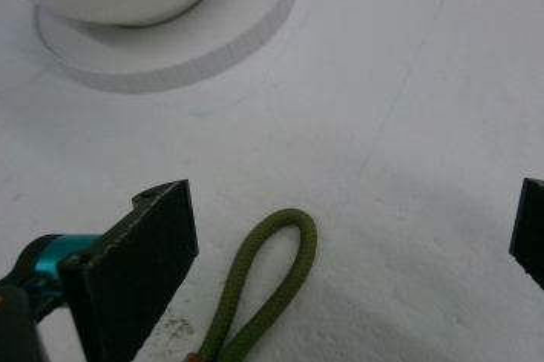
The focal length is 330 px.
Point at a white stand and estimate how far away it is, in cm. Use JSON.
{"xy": [155, 59], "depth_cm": 18.2}
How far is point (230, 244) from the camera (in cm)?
14.3
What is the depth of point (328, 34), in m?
0.198
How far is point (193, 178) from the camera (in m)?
0.160
